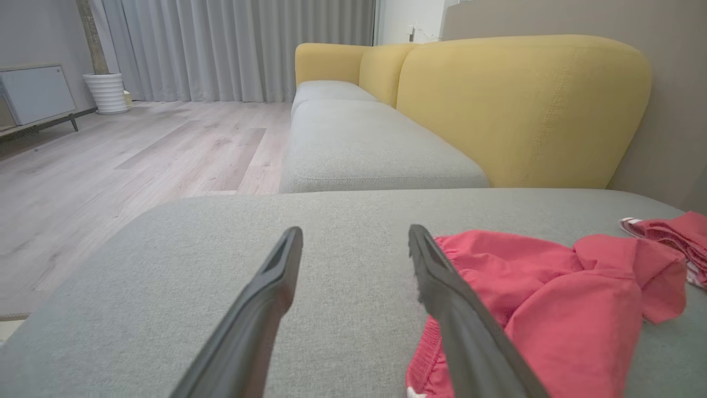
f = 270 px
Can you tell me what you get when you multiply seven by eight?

Seven times eight is fifty-six.

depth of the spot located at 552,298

229 millimeters.

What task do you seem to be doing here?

I seem to be picking up or tidying clothing left on a sofa.

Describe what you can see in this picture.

A two-fingered gripper is held over a grey sofa seat with crumpled pinkish-red fabric on it, with a yellow backrest, a wooden floor, grey curtains and a potted plant beyond.

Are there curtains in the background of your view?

Yes, grey ones.

